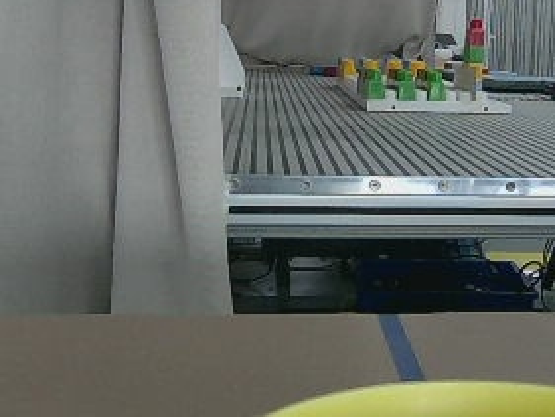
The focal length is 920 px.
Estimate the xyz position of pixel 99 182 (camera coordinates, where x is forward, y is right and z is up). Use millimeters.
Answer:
(958, -179, 27)

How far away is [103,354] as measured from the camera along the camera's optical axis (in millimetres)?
402

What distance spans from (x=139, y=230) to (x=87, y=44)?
0.19m

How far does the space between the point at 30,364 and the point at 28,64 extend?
587mm

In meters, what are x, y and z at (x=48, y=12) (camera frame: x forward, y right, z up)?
(0.923, -0.224, 0.193)

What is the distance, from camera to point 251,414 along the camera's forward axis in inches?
13.55

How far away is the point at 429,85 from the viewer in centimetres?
186.4

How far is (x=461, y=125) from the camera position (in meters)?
1.57

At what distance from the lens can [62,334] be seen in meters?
0.43

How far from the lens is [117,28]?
94.0cm

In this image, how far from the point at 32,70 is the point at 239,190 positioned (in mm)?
248

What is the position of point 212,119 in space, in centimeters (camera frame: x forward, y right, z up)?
(92.3, -6.4, 8.9)

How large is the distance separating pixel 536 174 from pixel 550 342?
0.67 meters

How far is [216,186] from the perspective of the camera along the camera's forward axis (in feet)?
3.05

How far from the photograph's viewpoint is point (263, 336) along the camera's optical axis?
0.42m

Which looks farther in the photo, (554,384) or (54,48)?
(54,48)

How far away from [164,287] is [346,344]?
1.810 feet

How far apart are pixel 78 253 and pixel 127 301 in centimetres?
7.1

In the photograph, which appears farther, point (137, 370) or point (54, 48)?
point (54, 48)

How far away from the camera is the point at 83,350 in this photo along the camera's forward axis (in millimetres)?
408
